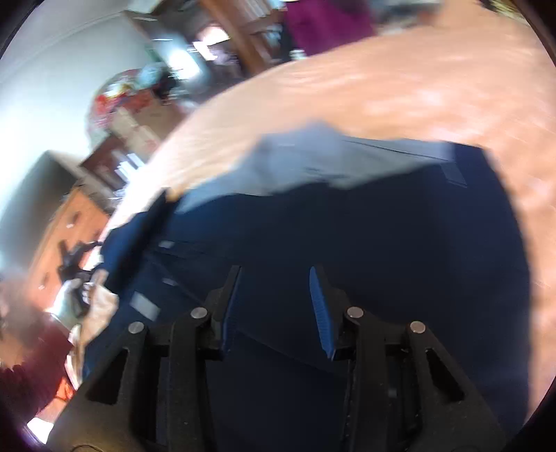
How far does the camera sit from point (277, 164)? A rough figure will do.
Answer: roughly 29 centimeters
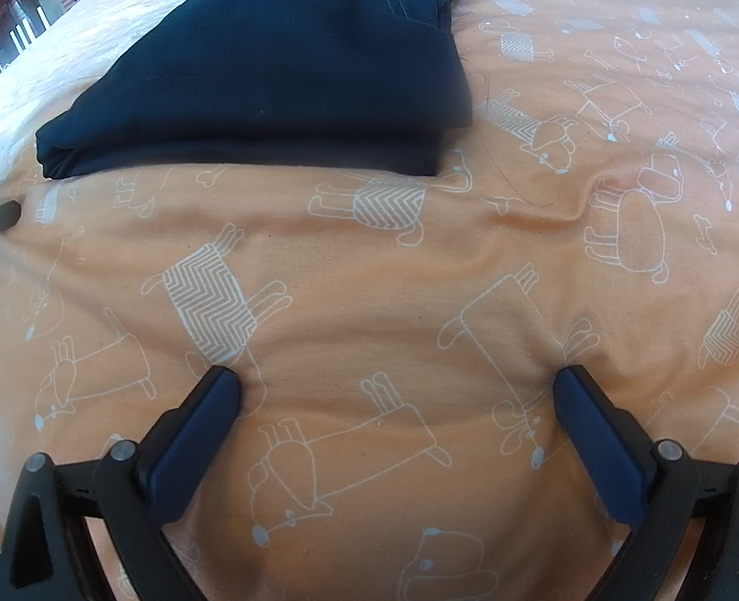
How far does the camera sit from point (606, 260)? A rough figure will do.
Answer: roughly 10 centimeters
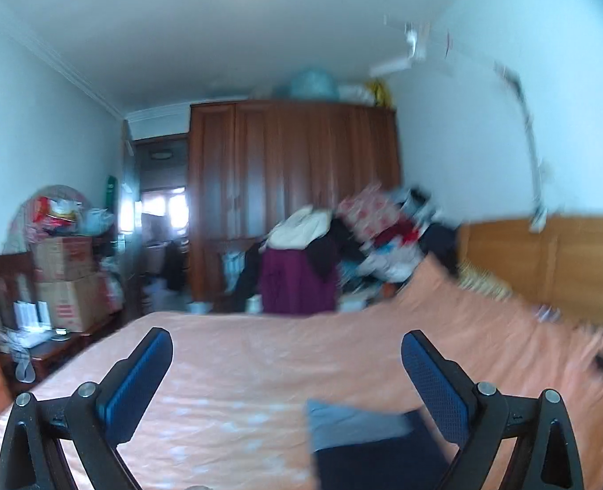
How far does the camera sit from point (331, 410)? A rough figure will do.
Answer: roughly 54 centimeters
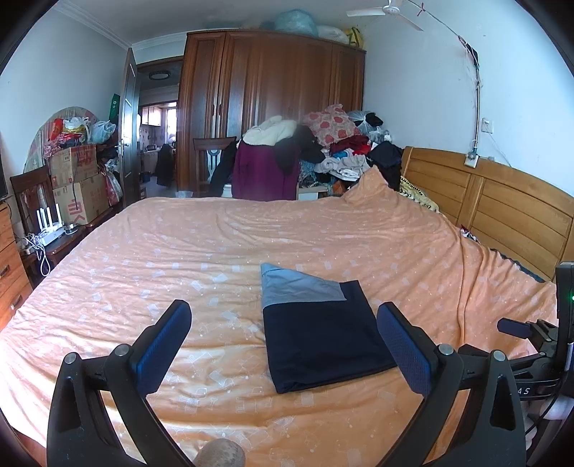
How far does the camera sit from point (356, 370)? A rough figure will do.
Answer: roughly 33 centimeters
